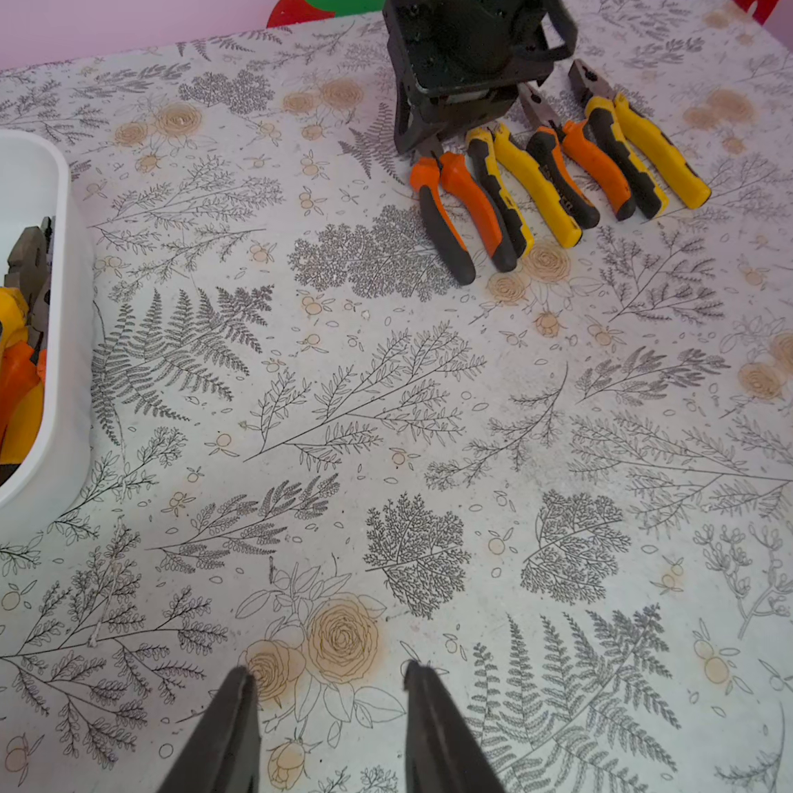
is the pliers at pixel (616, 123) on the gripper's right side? yes
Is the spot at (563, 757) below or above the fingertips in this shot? below
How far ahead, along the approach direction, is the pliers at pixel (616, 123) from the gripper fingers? 37.0 centimetres
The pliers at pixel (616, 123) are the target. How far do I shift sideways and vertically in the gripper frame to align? right 21.8 centimetres; up 11.9 centimetres
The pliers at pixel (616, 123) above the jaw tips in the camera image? yes
